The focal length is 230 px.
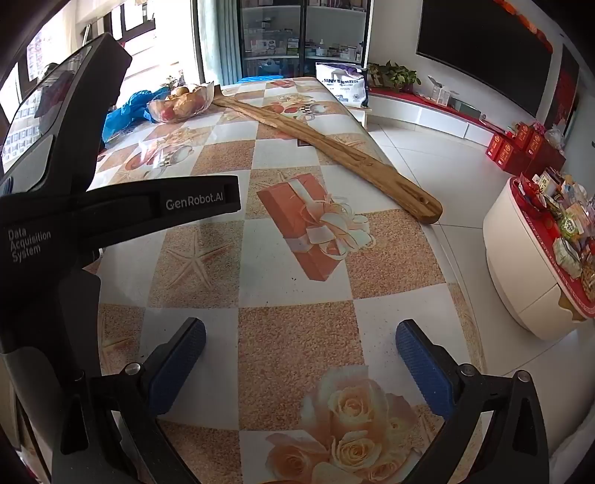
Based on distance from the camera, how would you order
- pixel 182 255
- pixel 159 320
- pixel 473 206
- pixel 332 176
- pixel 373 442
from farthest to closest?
1. pixel 473 206
2. pixel 332 176
3. pixel 182 255
4. pixel 159 320
5. pixel 373 442

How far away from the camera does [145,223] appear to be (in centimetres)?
6.3

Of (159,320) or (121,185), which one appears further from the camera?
(159,320)

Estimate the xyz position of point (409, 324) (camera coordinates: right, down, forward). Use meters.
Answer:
(0.052, 0.033, 0.096)

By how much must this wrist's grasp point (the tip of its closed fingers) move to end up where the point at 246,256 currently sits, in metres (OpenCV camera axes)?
(-0.034, -0.035, 0.009)

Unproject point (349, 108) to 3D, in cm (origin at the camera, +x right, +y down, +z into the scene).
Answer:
(33.0, -97.0, 128.6)

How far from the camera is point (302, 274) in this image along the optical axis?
0.431 feet

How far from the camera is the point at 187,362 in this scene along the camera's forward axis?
0.275ft

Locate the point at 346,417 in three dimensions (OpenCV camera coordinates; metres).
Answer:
(0.022, 0.075, 0.085)

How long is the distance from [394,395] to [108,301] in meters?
0.181

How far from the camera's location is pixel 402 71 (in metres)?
1.297

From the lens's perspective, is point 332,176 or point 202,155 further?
point 202,155

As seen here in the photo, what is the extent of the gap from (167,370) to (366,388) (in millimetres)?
87

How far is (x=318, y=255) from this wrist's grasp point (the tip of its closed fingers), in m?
0.038

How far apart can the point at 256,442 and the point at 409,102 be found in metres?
2.010

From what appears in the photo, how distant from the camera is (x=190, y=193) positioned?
0.275 ft

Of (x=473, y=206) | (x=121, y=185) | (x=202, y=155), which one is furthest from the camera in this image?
(x=473, y=206)

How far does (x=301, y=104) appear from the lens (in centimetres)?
30.2

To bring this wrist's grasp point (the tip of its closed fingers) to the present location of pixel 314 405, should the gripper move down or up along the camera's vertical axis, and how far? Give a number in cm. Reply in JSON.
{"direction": "down", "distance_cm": 3.3}

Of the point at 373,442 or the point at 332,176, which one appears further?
the point at 332,176

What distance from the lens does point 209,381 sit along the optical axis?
9.4 centimetres

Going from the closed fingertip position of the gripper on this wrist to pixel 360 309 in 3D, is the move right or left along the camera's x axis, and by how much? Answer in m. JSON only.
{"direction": "right", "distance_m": 0.032}

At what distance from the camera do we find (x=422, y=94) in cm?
146.1

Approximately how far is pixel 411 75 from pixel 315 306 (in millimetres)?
2135

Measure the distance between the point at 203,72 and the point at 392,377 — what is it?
5.336 ft

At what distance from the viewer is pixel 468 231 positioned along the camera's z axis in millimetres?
912

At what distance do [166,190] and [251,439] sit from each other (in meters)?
0.111
